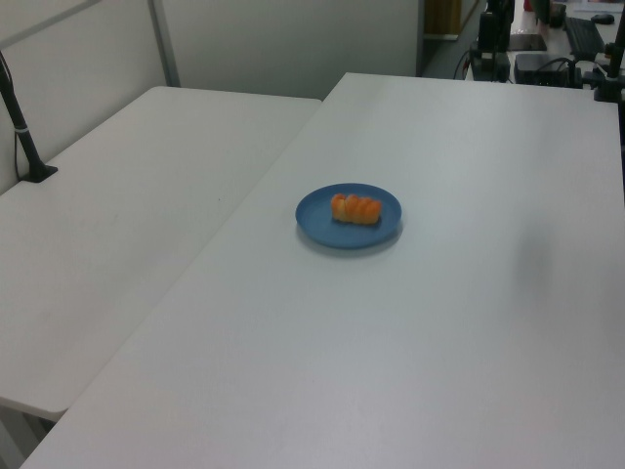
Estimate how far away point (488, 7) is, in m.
0.98
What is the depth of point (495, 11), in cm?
97.6
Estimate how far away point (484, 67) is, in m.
1.02
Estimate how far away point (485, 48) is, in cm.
98.0
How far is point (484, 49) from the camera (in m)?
0.98
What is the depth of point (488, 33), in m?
0.97
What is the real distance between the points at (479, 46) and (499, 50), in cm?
12.8
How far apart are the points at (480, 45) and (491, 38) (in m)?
0.02
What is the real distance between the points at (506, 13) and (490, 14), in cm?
4.7
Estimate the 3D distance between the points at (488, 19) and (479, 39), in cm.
3.4
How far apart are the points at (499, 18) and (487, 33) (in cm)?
3.9
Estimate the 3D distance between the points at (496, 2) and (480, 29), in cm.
4.9
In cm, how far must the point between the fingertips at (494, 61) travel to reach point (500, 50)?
4.4
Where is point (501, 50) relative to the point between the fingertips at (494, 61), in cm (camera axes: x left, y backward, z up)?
-2.1, -2.7, 2.7
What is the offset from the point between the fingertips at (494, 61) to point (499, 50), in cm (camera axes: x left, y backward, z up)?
-1.8, -2.9, 2.8
